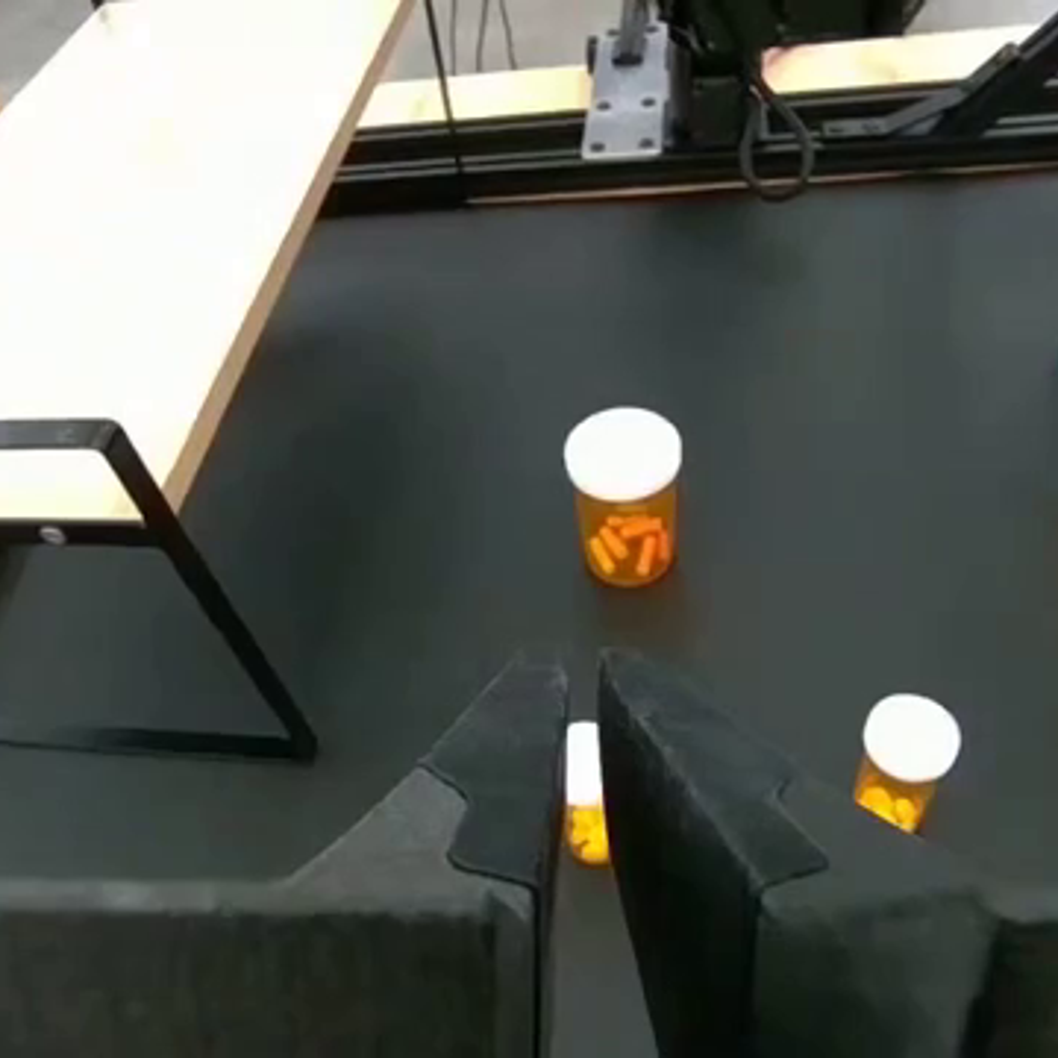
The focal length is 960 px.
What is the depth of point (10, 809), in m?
0.393
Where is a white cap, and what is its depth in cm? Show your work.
Position in the image: (627, 442)
Edges: (565, 455), (680, 455)
Apparent size = 680 - 565 = 115 px
Real size ≈ 4.4 cm
Depth = focal length · real size / apparent size = 960 · 4.4 / 115 = 36.7 cm
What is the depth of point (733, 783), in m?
0.072
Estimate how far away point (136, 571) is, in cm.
46.8
